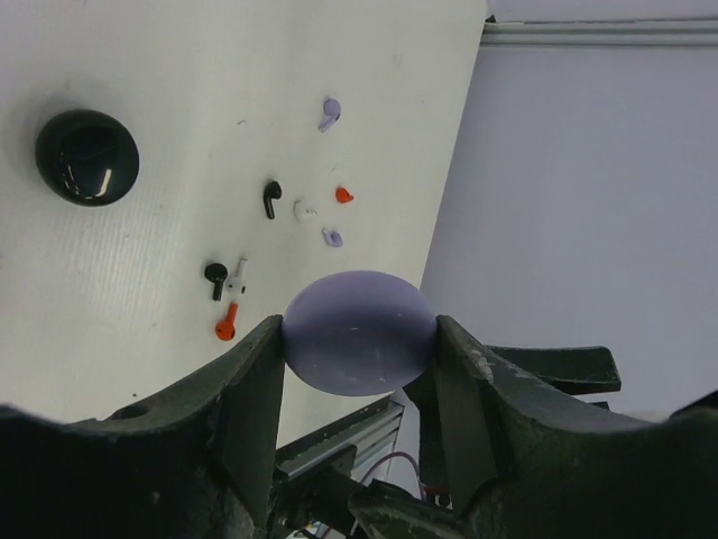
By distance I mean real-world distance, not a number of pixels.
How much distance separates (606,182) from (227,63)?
0.656 m

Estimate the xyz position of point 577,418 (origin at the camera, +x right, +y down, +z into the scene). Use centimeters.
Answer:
(3.3, 2.3, 6.7)

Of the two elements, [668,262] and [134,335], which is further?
[668,262]

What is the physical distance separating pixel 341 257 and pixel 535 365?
322 millimetres

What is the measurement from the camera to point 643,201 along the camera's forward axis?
2.301ft

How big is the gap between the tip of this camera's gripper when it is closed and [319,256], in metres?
0.318

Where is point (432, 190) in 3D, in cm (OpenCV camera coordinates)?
(11.0, -12.9, 72.3)

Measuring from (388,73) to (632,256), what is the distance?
496 mm

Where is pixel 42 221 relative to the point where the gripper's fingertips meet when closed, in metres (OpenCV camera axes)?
(-0.163, -0.043, 0.072)

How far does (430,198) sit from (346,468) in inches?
17.29

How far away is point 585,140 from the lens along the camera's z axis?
0.746m

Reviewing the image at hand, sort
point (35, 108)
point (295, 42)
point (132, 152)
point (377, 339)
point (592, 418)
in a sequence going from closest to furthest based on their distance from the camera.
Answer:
1. point (592, 418)
2. point (377, 339)
3. point (35, 108)
4. point (132, 152)
5. point (295, 42)

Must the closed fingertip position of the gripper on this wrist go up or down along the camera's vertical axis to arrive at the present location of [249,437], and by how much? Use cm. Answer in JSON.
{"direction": "down", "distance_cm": 1.9}

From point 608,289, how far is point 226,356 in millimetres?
746

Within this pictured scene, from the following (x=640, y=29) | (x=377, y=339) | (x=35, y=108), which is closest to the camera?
(x=377, y=339)

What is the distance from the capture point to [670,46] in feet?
2.294

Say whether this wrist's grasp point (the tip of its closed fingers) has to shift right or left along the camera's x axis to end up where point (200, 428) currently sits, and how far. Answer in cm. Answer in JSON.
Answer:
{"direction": "left", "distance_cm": 2.4}

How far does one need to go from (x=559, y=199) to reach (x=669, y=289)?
0.221 metres

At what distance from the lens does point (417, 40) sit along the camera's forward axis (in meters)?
0.549

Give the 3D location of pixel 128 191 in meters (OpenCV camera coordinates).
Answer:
(-0.131, -0.042, 0.239)

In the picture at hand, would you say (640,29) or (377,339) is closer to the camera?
(377,339)

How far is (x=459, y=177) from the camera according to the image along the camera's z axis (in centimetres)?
83.9

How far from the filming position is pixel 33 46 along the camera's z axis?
201mm

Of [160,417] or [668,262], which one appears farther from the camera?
[668,262]

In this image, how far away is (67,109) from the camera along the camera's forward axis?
0.219 meters

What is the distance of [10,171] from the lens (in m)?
0.204

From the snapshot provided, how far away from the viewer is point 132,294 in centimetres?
27.7
